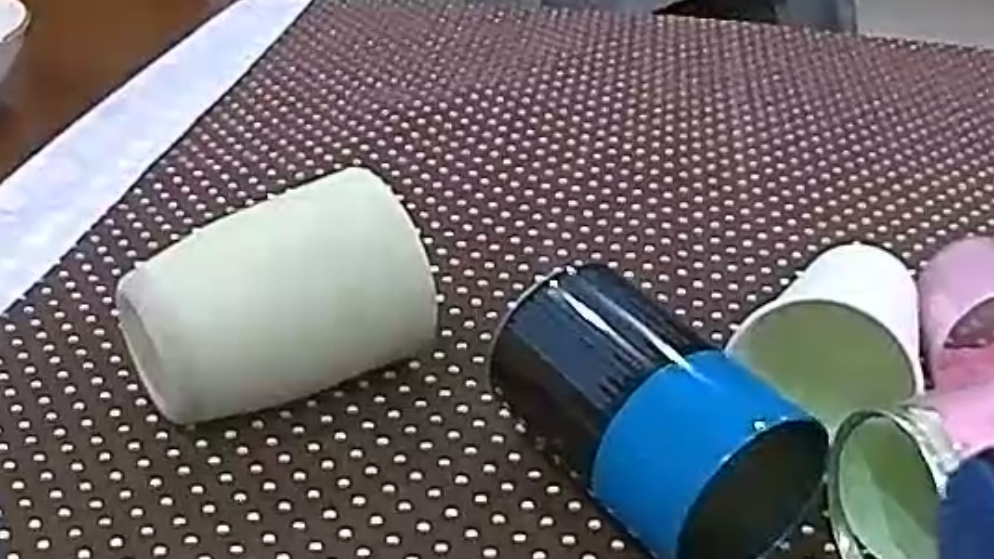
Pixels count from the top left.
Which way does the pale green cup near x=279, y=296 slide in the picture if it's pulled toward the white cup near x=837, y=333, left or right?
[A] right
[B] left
[A]
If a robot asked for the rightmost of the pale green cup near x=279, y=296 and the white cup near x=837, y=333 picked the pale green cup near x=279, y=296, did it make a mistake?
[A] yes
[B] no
[A]
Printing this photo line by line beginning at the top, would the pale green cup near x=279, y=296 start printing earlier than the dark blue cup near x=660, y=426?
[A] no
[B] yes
[B]
